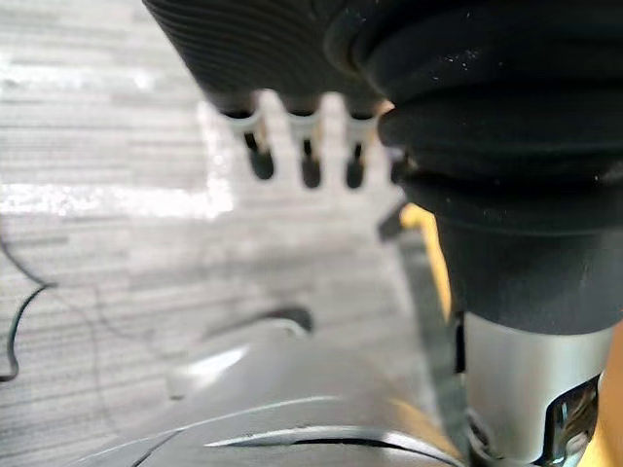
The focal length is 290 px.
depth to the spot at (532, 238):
2.0 in
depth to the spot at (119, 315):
16.8 in
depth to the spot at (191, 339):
17.4 in
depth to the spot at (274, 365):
5.2 in
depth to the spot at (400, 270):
22.5 in
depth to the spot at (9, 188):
17.2 in
